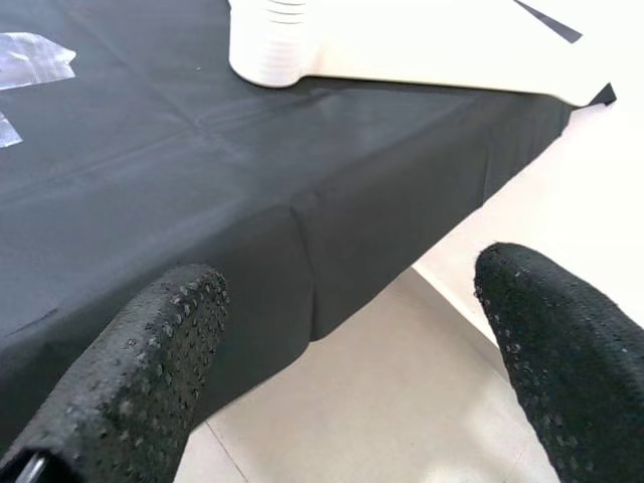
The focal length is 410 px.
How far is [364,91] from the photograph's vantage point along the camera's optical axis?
1.026 ft

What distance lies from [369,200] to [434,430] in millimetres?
772

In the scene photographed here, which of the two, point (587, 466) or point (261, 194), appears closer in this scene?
point (587, 466)

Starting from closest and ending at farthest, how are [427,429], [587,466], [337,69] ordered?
[587,466] → [337,69] → [427,429]

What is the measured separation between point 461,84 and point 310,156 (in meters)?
0.199

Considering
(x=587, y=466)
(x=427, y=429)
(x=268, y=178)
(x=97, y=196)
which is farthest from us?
(x=427, y=429)

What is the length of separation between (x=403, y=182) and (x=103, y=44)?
0.700 ft

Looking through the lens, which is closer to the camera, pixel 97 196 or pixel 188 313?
pixel 188 313

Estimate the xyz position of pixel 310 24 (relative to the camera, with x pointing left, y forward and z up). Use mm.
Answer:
(11, 258, 137)

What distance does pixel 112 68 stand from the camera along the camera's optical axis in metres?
0.245

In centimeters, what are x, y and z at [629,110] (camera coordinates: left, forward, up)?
(-44.9, 61.0, 19.6)

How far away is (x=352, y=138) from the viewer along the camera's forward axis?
0.263m

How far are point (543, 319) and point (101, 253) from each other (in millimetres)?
155

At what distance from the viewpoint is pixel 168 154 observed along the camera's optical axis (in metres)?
0.208

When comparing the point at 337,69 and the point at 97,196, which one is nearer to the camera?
the point at 97,196

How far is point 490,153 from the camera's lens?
37.5 cm

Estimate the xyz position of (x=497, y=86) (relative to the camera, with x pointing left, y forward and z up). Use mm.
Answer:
(-157, 379, 144)

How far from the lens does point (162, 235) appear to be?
175 millimetres

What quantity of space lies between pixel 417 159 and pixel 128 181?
0.184 meters

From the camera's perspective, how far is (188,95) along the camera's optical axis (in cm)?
24.7

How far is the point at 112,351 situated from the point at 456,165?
311mm

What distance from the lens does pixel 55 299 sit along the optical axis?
0.144 m

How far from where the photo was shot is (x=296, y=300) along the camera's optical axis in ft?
0.762
